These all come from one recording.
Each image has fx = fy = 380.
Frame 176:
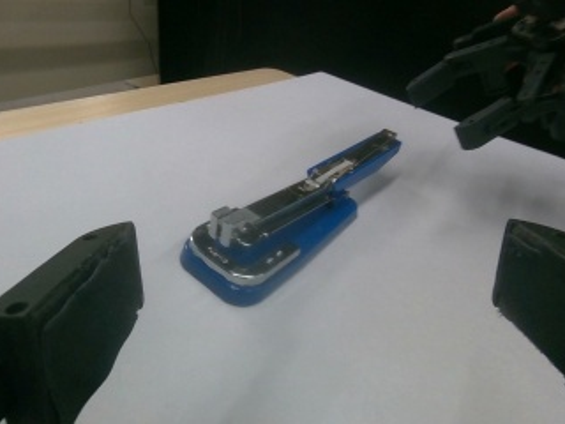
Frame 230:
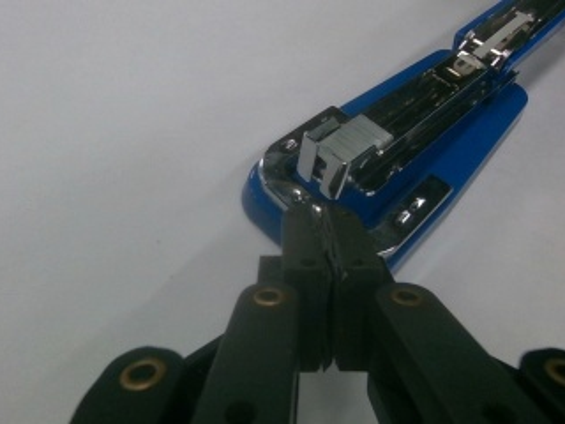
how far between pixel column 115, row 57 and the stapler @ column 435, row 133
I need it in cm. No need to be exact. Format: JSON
{"answer_cm": 14}
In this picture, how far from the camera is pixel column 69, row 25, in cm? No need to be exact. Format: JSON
{"answer_cm": 18}
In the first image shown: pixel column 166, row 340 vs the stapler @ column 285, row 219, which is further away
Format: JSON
{"answer": "stapler @ column 285, row 219"}
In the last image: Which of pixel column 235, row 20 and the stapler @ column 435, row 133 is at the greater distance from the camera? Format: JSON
{"answer": "pixel column 235, row 20"}
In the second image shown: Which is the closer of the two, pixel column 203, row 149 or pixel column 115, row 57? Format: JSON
{"answer": "pixel column 203, row 149"}
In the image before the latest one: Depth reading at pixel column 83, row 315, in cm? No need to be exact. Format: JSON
{"answer_cm": 7}
